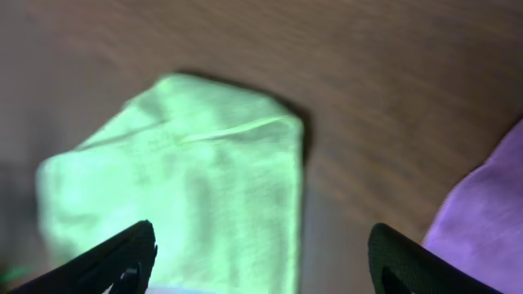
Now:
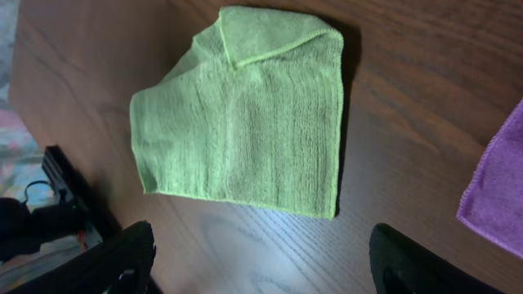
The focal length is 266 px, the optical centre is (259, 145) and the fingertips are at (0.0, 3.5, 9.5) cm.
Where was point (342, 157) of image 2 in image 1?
[303, 238]
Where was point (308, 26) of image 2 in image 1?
[263, 108]
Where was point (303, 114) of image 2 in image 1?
[258, 195]
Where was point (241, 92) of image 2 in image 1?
[189, 167]
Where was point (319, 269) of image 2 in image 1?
out of view
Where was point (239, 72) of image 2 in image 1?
[186, 146]
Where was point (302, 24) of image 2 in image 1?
[257, 104]
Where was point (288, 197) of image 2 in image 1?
[243, 280]
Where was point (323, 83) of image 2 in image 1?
[279, 166]
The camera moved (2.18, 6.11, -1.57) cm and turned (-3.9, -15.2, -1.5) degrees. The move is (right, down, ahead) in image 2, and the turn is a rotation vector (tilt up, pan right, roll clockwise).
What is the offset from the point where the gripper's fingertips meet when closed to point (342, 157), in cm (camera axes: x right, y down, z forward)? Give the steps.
In image 1: (303, 238)
Lens distortion: small
Corrected for the turn = (303, 238) rotated by (3.9, 15.2, 1.5) degrees = (376, 227)
Shift in y = 227 - 157 = 70 px
Pixels from centre = 227 - 145 = 82 px
Depth = (focal length * move down - pixels from centre * move ahead) / shift = (266 * 6.11 - 82 * (-1.57)) / 70 = (1625.26 - (-128.74)) / 70 = 1754 / 70 = 25.1 cm
Right of the camera = (x - centre x) * depth / focal length = (342 - 259) * 25.1 / 266 = 7.8 cm
Down from the camera = (y - centre y) * depth / focal length = (157 - 145) * 25.1 / 266 = 1.1 cm
Offset = (right, down, depth) - fingertips = (7.8, 1.1, 25.1) - (0.0, 3.5, 9.5) = (7.8, -2.4, 15.6) cm
Between the fingers? no
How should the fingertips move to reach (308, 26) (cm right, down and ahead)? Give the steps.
In image 1: (263, 108)
Lens distortion: small
Corrected for the turn = (263, 108) rotated by (3.9, 15.2, 1.5) degrees = (337, 88)
Shift in y = 88 - 26 = 62 px
Pixels from centre = 88 - 145 = -57 px
Depth = (focal length * move down - pixels from centre * move ahead) / shift = (266 * 6.11 - (-57) * (-1.57)) / 62 = (1625.26 - 89.49) / 62 = 1535.77 / 62 = 24.8 cm
Right of the camera = (x - centre x) * depth / focal length = (308 - 259) * 24.8 / 266 = 4.6 cm
Down from the camera = (y - centre y) * depth / focal length = (26 - 145) * 24.8 / 266 = -11.1 cm
Offset = (right, down, depth) - fingertips = (4.6, -11.1, 24.8) - (0.0, 3.5, 9.5) = (4.6, -14.6, 15.3) cm
Between the fingers? no
